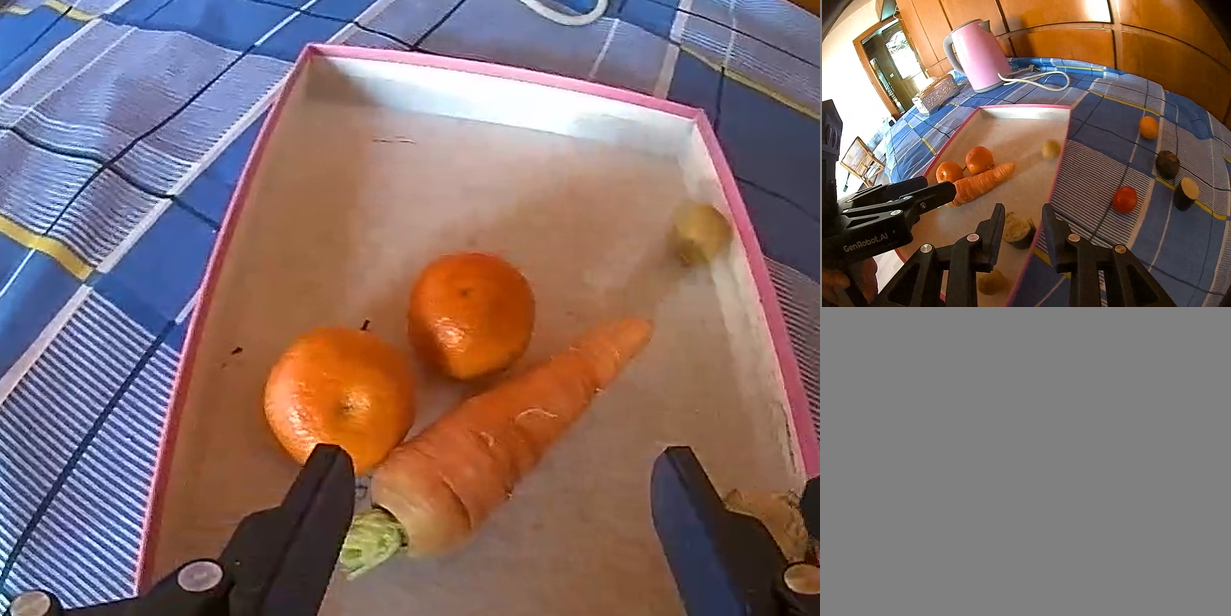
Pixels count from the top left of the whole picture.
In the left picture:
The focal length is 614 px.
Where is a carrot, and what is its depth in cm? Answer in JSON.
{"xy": [507, 432], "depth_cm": 15.9}
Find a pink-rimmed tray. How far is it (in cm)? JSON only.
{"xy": [736, 209], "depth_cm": 24.0}
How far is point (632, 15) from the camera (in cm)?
38.3
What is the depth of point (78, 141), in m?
0.235
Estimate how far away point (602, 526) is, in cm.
17.7
